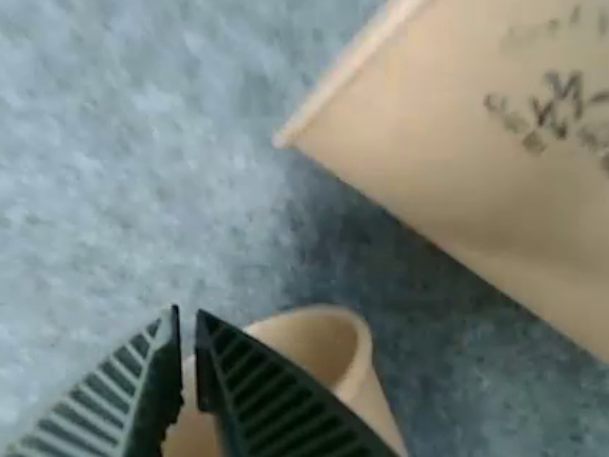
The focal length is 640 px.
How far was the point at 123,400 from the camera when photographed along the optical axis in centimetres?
10.0

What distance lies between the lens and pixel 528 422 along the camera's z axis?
17.5 centimetres

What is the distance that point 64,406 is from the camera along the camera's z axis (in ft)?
0.318

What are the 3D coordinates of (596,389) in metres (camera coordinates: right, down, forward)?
(0.075, 0.042, 0.174)

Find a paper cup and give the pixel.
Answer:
[323, 344]

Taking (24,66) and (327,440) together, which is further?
(24,66)

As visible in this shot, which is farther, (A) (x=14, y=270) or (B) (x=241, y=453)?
(A) (x=14, y=270)

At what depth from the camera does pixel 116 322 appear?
17.5 cm

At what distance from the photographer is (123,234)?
0.173 meters

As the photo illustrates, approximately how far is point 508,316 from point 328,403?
0.285ft

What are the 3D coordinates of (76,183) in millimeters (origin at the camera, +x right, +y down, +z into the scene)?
(-62, -12, 172)

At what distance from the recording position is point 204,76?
0.556 ft

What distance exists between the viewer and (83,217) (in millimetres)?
173

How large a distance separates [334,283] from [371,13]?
7.0 centimetres

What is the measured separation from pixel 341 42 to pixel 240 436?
4.32 inches

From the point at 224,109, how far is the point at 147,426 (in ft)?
0.313

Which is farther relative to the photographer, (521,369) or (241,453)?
(521,369)

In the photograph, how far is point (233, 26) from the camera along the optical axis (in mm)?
169
